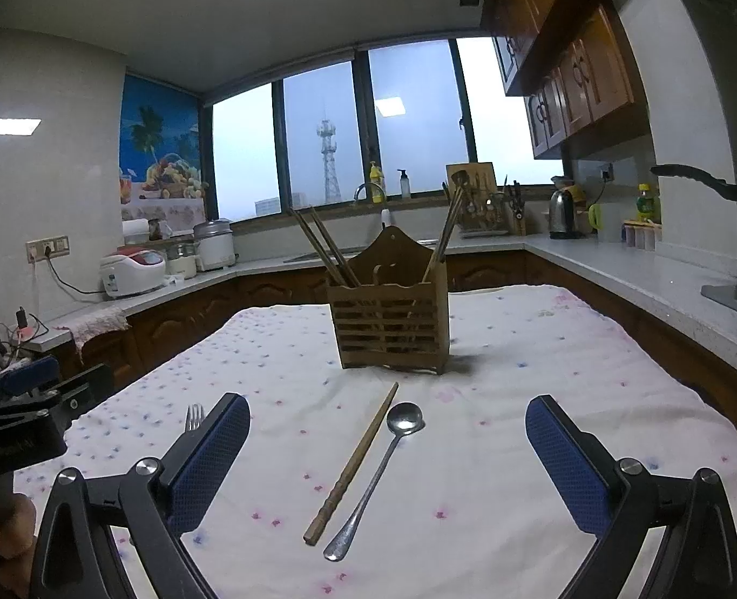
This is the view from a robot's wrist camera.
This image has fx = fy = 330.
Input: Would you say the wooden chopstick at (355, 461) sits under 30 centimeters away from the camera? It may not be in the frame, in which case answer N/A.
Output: yep
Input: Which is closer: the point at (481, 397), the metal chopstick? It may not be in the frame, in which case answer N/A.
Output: N/A
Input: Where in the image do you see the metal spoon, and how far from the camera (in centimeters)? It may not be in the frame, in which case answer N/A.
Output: (379, 475), 24.1 centimeters
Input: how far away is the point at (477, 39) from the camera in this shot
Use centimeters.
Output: 170.0
